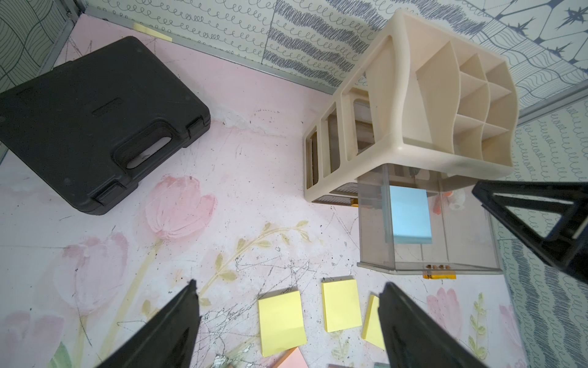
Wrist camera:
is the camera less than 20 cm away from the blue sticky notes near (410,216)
no

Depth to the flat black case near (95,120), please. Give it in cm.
around 29.9 cm

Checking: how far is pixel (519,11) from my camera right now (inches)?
around 15.6 in

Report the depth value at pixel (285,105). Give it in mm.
around 503 mm

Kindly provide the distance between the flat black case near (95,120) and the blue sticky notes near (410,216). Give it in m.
around 0.475 m

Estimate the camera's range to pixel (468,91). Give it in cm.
around 27.8 cm

